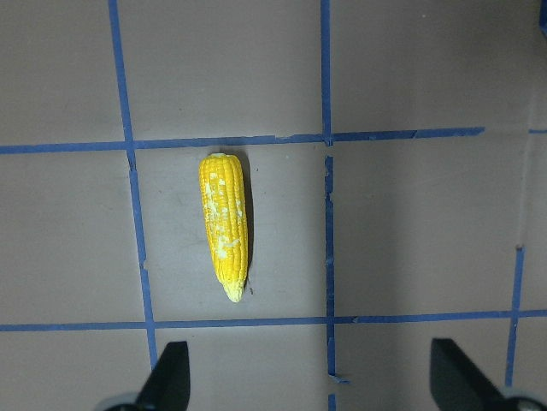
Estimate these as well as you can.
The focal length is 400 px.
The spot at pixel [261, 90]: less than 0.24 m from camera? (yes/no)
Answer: No
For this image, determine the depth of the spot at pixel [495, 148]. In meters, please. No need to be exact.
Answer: 0.47 m
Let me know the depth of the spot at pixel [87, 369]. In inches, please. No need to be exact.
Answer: 22 in
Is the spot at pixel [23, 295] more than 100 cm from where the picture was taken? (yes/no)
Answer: No
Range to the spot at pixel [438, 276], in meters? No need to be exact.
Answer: 0.51 m
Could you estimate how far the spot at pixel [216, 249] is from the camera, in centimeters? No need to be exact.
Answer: 47 cm
